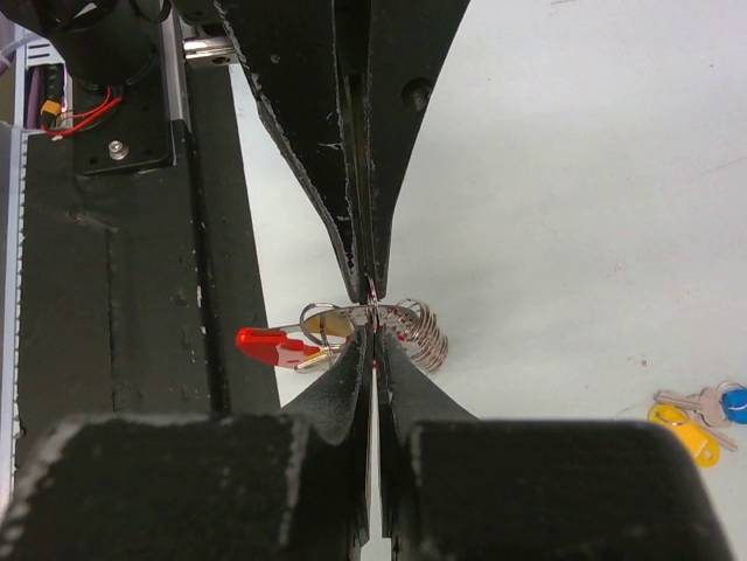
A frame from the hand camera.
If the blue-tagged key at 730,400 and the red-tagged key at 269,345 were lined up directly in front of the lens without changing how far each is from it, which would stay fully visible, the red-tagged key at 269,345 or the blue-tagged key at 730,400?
The red-tagged key

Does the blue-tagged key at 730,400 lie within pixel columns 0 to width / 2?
No

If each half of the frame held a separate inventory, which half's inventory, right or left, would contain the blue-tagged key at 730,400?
Right

